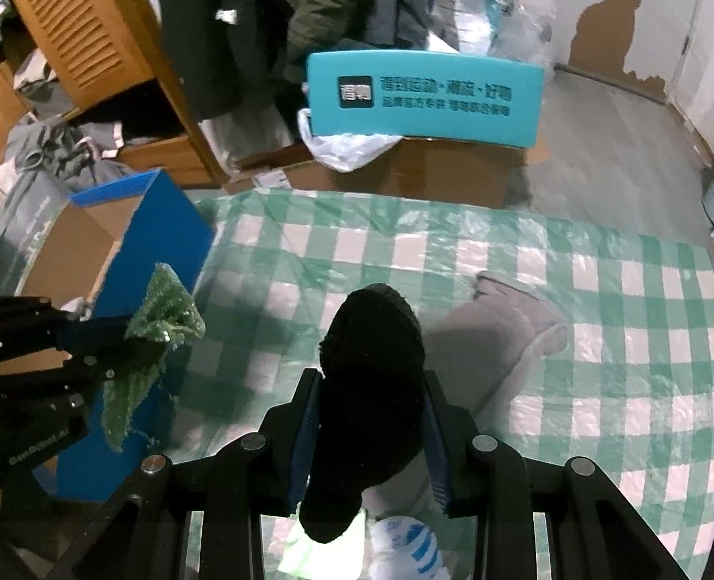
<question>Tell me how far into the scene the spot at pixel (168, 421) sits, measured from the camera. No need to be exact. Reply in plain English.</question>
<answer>Estimated at 26 centimeters.</answer>
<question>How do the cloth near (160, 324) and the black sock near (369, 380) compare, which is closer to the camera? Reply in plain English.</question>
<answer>The black sock is closest.</answer>
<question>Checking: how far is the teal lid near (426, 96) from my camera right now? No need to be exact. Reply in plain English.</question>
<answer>Its depth is about 41 centimeters.</answer>
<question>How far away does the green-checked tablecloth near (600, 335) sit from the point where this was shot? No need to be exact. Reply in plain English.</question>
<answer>Estimated at 25 centimeters.</answer>
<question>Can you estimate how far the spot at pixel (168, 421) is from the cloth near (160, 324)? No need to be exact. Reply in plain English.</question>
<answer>Roughly 17 centimeters.</answer>
